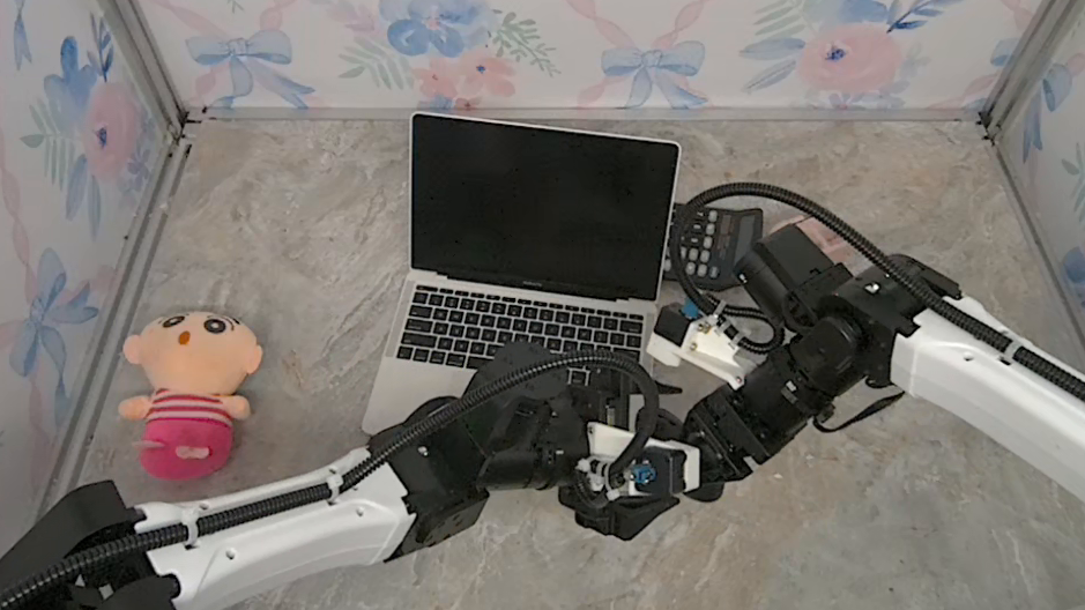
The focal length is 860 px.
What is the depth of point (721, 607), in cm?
82.3
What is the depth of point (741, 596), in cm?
83.0
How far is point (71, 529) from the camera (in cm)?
45.0
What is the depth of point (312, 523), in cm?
52.9
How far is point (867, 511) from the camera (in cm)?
88.1
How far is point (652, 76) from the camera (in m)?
1.224
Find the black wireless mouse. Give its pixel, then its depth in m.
(622, 516), 0.696 m
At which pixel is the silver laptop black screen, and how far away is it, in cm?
(571, 272), 103.7 cm
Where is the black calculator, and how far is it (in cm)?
(714, 239), 106.1 cm
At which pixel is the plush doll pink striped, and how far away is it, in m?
(197, 366), 0.898 m
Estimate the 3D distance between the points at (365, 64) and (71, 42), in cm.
36.1
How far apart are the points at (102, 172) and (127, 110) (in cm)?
11.0
